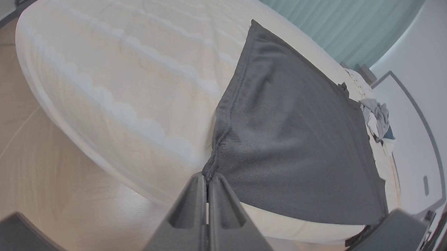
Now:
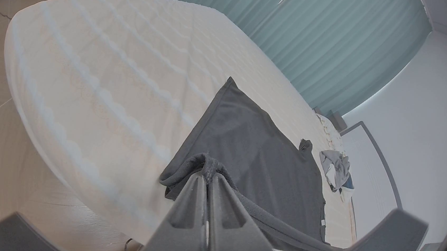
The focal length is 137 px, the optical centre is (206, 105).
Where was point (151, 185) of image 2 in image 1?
[204, 124]
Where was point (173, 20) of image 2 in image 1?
out of view
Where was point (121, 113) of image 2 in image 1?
[153, 53]
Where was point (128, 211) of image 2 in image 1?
[180, 160]
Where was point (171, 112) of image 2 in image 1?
[207, 50]
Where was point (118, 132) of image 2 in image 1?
[154, 69]
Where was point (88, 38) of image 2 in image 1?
[103, 5]
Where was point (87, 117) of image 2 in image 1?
[115, 61]
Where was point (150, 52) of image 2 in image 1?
[168, 8]
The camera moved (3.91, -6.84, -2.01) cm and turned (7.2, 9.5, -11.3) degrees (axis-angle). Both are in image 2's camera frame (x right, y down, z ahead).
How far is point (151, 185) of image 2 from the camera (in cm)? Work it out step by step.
Match in image 1: (204, 124)
Lens distortion: too large to triangulate
Depth by eye: about 14.4 cm
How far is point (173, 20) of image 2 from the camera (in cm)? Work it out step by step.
Match in image 1: out of view, so can't triangulate
Depth by eye: about 42.7 cm
